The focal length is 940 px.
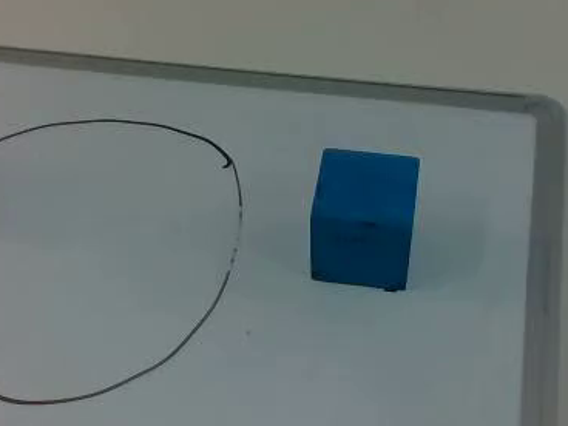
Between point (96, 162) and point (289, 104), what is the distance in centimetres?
12.2

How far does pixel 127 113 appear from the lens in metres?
0.586

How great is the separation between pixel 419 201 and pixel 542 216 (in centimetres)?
6.6

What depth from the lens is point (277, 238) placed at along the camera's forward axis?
50.3 centimetres

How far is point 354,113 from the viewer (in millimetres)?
575

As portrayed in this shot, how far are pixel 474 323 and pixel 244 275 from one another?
120 millimetres

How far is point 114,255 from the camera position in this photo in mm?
501

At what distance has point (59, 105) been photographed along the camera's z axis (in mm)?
596

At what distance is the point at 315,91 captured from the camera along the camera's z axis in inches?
23.26

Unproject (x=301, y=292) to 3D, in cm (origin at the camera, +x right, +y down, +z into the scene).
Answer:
(0.9, 4.0, 47.5)

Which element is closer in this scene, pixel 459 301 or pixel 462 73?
pixel 459 301

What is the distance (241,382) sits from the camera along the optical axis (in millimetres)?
438

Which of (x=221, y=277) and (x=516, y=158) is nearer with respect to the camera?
(x=221, y=277)

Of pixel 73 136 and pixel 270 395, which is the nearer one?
pixel 270 395

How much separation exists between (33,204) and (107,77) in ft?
0.384

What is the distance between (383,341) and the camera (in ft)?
1.476

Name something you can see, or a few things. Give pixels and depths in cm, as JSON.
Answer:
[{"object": "blue cube", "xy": [363, 218], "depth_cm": 44.0}]

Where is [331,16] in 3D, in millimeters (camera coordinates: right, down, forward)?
(32, -134, 654)
